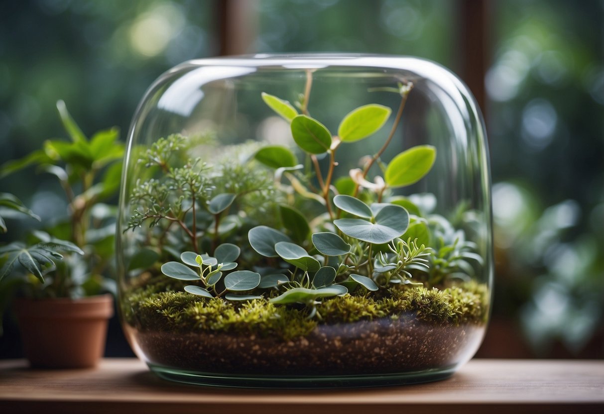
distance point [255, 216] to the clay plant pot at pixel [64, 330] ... 8in
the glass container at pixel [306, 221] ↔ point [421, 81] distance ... 6in
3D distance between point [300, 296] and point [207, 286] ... 3in
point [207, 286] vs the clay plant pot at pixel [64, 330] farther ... the clay plant pot at pixel [64, 330]
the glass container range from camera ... 25in
